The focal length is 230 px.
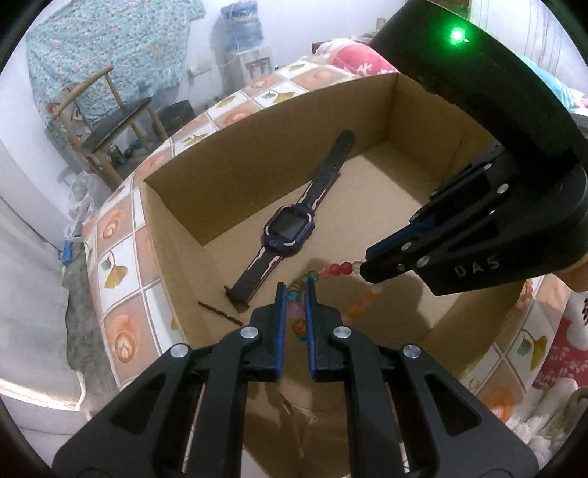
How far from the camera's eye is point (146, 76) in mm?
977

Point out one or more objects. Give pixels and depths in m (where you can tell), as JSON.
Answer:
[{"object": "open brown cardboard box", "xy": [235, 162], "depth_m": 0.188}, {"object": "multicoloured glass-bead bracelet", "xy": [333, 270]}]

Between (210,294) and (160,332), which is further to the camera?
(160,332)

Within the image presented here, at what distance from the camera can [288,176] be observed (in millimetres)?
238

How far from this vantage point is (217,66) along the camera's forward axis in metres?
1.270

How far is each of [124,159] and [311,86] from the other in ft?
4.980

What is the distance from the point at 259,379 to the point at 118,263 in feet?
0.959

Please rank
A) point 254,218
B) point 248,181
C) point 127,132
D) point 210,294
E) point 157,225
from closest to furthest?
point 157,225 < point 210,294 < point 248,181 < point 254,218 < point 127,132

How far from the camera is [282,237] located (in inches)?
8.37

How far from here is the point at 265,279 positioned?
0.683 ft

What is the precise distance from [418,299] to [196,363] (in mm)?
188

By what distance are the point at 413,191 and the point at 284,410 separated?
10.44 inches

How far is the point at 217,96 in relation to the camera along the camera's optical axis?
1462 millimetres

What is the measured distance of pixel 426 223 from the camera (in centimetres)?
11.4

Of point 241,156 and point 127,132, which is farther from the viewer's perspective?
point 127,132

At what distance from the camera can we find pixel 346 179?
25.9 cm

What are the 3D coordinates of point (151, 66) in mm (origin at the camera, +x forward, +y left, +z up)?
(954, 968, 1122)

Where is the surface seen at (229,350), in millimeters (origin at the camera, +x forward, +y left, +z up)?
(65, 22, -38)
